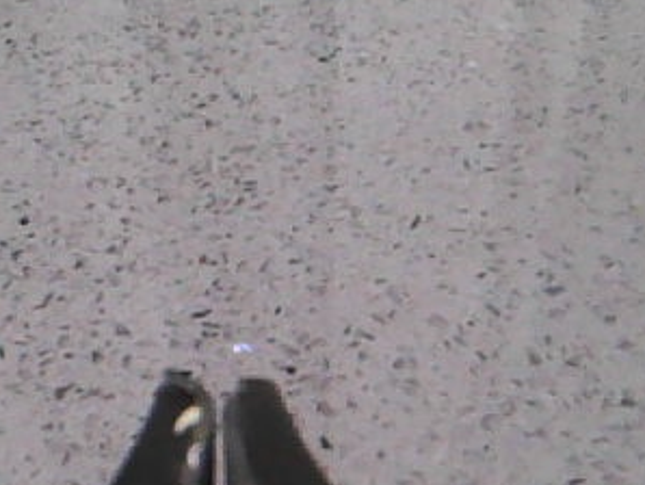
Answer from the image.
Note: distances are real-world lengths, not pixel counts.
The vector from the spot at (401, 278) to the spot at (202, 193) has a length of 4.6 centimetres.
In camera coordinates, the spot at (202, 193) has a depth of 21.5 centimetres.
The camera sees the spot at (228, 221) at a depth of 20.9 centimetres.
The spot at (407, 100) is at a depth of 24.2 centimetres.
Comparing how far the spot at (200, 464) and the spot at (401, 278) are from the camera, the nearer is the spot at (200, 464).
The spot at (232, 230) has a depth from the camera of 20.7 centimetres.
